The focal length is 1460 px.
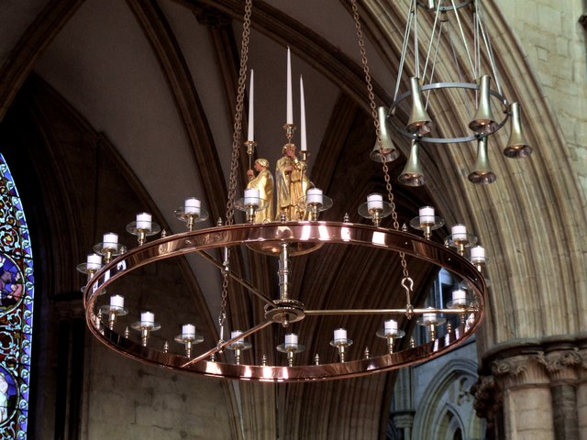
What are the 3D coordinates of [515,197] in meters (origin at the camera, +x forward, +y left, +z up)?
(12.24, -1.86, 0.19)

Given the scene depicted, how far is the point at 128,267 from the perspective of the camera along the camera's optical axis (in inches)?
348

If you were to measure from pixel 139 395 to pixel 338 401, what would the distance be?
8.44 ft

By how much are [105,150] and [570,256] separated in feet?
23.3

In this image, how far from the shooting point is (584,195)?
12.3m

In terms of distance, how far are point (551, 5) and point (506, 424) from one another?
3.96 meters

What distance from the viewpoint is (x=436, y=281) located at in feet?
77.8

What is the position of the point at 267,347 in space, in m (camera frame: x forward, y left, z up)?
(16.62, 0.30, -1.46)

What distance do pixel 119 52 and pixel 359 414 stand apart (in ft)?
17.5

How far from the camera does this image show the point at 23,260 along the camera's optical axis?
16.7 meters

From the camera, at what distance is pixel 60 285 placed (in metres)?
16.6

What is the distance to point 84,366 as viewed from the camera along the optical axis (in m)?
16.4

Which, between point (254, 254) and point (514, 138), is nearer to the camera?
point (514, 138)

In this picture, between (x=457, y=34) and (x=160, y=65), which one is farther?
(x=160, y=65)

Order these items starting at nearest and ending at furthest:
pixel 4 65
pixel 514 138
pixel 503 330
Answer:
pixel 514 138 → pixel 503 330 → pixel 4 65

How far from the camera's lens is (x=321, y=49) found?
1454 cm

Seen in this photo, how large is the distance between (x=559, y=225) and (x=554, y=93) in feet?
4.14

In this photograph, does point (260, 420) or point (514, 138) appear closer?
point (514, 138)

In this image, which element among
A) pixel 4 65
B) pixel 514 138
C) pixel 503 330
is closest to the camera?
pixel 514 138

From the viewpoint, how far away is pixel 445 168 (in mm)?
12539

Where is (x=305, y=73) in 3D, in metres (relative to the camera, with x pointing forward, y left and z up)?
(15.99, -0.14, 1.61)

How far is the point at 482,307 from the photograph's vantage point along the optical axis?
9.41 meters

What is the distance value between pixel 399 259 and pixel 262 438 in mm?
2914
